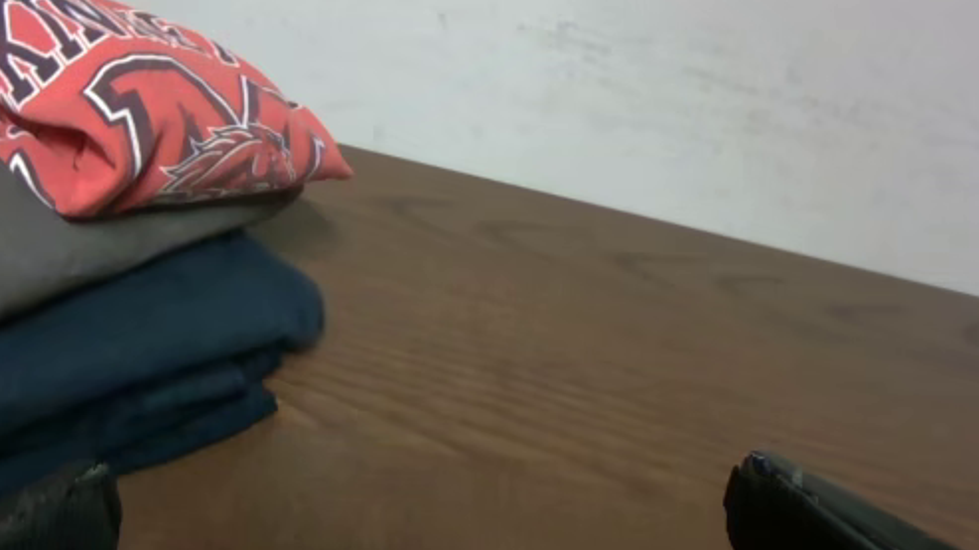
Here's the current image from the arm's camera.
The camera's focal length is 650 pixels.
> Tell me the distance from the viewpoint to the dark fabric @ (114, 380). In millimetres, please. Format: JSON
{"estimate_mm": 248}
> Tell me the distance from the viewpoint to the cloth @ (128, 114). In millimetres, please. Format: JSON
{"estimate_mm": 249}
> left or right of the jaws: the cloth @ (128, 114)
Format: JSON
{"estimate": "left"}
> how much to nudge the hand left or right for the dark fabric @ (114, 380)
In millimetres, please. Format: JSON Positive means right.
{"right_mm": -119}
